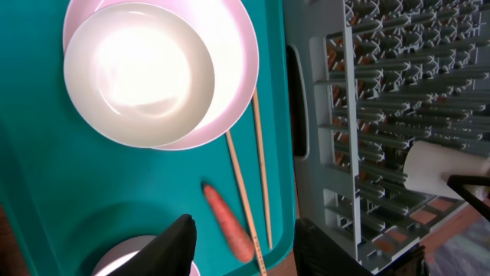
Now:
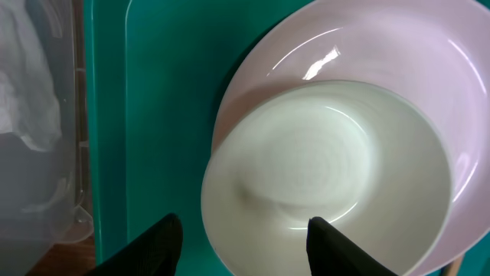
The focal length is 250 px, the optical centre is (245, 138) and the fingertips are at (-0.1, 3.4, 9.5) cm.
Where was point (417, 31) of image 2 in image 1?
out of view
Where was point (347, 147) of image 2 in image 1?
[170, 54]
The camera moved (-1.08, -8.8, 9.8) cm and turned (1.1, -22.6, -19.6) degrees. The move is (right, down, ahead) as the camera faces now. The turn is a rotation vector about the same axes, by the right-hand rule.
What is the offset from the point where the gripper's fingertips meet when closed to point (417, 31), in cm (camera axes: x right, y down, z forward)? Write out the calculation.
Match in image 1: out of view, so can't triangulate
Estimated depth ≈ 13.5 cm
Right of the camera ≈ 9.4 cm
Down from the camera ≈ -5.9 cm
Offset = (right, down, depth) - fingertips = (9.4, -5.9, 13.5) - (-0.1, 3.4, 9.5) = (9.5, -9.3, 4.0) cm
If I closed now, would that point be between the fingertips? no
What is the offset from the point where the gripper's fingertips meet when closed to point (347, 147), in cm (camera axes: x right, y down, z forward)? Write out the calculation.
Match in image 1: (170, 54)
Lens distortion: small
With the camera's turn undone = (170, 54) rotated by (-1.1, 22.6, 19.6) degrees = (300, 57)
Shift in y = 57 - 147 = -90 px
Pixels from centre = 57 - 138 = -81 px
Depth = (focal length * move down - pixels from centre * move ahead) / shift = (250 * (-8.8) - (-81) * 9.8) / (-90) = (-2200 - (-793.8)) / (-90) = -1406.2 / (-90) = 15.6 cm
Right of the camera = (x - centre x) * depth / focal length = (347 - 245) * 15.6 / 250 = 6.4 cm
Down from the camera = (y - centre y) * depth / focal length = (147 - 138) * 15.6 / 250 = 0.6 cm
Offset = (right, down, depth) - fingertips = (6.4, 0.6, 15.6) - (-0.1, 3.4, 9.5) = (6.5, -2.8, 6.1) cm
If I closed now, would that point be between the fingertips? no
